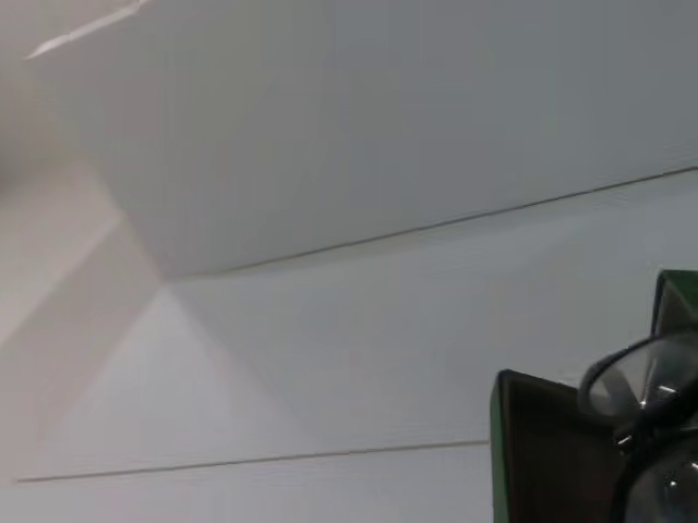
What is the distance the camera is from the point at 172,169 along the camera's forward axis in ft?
2.704

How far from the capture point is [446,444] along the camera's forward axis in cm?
53.8

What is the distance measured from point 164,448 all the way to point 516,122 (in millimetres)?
503

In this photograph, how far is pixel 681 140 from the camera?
0.720 m

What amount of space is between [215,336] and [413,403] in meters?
0.304

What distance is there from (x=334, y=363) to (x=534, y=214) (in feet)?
0.955

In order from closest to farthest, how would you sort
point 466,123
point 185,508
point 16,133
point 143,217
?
1. point 185,508
2. point 466,123
3. point 143,217
4. point 16,133

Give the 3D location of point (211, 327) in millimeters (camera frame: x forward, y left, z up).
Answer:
(819, 161, -78)

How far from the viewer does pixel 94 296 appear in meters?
1.029

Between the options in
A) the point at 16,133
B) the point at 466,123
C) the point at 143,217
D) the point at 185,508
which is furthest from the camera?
the point at 16,133

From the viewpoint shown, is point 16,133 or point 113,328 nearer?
point 113,328

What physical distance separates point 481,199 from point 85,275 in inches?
26.69

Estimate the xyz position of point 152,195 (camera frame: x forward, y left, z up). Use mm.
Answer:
(860, 244, 89)

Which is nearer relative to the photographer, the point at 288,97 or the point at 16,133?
the point at 288,97

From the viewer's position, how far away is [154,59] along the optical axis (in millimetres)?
733

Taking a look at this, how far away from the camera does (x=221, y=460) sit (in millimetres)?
621

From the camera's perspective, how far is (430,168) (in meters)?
0.768

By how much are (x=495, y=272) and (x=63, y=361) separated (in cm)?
58.7

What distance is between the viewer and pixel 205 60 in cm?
72.3

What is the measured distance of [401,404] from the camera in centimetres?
59.1

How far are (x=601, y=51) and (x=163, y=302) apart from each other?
24.67 inches

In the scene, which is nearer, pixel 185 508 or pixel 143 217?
pixel 185 508

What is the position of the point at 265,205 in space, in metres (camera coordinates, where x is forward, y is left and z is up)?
(0.834, 0.096, 0.075)
